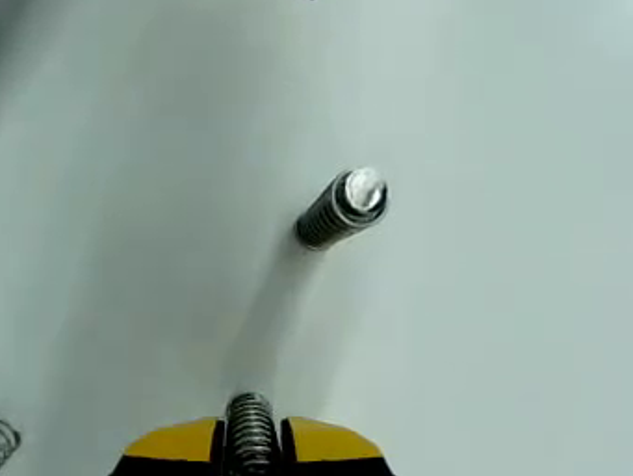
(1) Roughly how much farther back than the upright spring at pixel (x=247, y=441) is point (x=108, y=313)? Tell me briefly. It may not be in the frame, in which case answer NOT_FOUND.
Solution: Approximately 3.6 cm.
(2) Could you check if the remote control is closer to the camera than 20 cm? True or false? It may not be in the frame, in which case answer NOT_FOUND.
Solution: NOT_FOUND
